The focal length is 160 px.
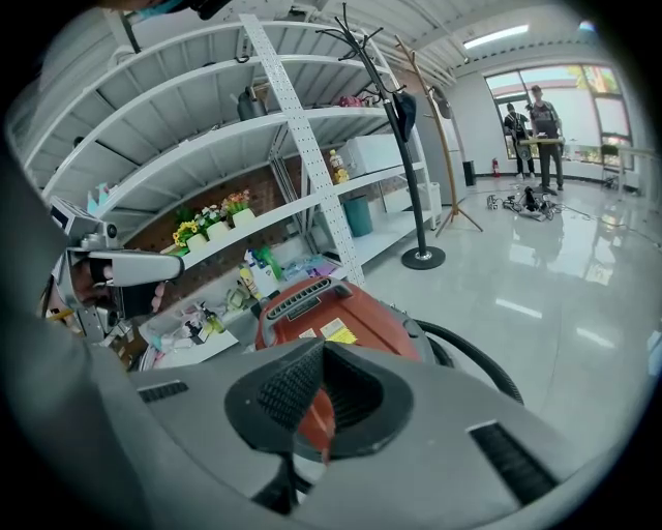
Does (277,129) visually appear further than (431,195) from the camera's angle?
No

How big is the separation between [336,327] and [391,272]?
881mm

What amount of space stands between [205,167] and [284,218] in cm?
72.6

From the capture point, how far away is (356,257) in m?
0.893

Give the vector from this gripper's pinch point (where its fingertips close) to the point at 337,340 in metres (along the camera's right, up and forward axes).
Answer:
(0.018, -0.042, 0.073)

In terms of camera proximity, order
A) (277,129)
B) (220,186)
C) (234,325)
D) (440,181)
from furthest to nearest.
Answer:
(440,181)
(220,186)
(277,129)
(234,325)

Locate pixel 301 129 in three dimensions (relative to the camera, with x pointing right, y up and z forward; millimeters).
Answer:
(-128, 625, 597)

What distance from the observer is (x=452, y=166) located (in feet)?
4.584

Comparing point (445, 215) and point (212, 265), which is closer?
point (212, 265)

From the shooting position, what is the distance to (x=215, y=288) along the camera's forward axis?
3.598 feet

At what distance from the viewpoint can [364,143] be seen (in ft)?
2.768

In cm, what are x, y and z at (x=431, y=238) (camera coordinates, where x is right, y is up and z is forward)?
(86.4, 20.4, 116.5)

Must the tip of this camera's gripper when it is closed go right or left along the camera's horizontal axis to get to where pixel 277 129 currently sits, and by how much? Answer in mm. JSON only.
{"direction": "left", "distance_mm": 260}

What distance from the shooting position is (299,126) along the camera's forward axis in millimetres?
589

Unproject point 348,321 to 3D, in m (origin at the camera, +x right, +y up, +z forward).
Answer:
(0.026, -0.078, 0.201)

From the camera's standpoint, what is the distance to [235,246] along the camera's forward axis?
1144 millimetres

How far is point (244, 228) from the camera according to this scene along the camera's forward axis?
59.4 centimetres

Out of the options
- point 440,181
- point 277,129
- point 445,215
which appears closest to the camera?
point 277,129

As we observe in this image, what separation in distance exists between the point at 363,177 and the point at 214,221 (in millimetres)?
862

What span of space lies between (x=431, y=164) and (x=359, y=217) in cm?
144.8

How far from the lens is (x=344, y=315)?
21.1 centimetres

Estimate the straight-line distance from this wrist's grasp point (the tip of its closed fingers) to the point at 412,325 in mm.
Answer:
215

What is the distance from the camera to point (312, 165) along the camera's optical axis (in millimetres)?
665

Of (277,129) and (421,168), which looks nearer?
(277,129)

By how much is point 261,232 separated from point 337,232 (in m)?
0.743

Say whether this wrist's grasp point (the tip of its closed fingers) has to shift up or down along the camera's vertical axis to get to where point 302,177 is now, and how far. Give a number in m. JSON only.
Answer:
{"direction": "up", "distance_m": 0.512}

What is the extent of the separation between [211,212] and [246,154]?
1.433ft
